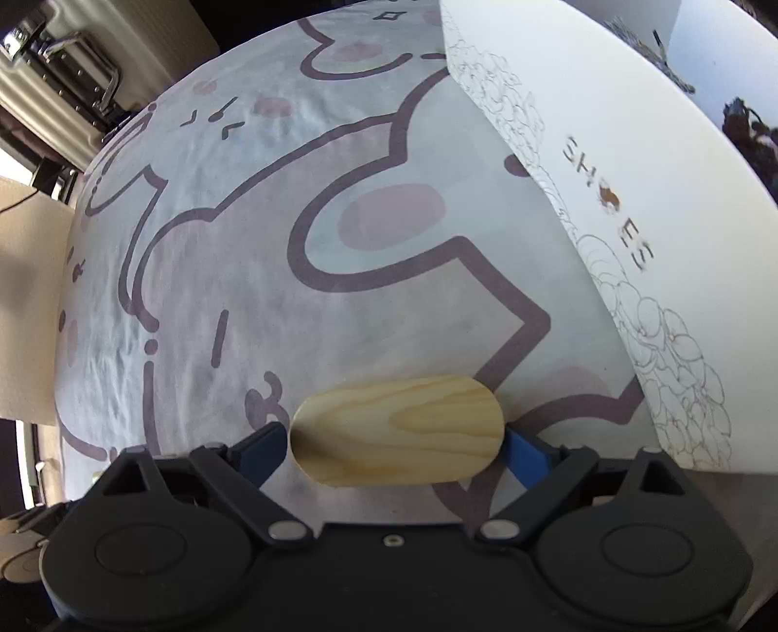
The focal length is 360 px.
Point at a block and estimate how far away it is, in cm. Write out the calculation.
Location: (397, 435)
Opposite edges: (392, 380), (402, 485)
Span in pixels = √((402 − 392)² + (485 − 380)²) = 105 px
Real span ≈ 3.9 cm
Depth = focal length × real span ÷ span in pixels = 360 × 3.9 ÷ 105 = 13.4 cm
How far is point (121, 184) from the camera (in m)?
0.283
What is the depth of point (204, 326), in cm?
20.2
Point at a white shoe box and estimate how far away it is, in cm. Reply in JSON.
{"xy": [646, 161], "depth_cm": 8.6}
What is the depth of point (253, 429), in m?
0.178
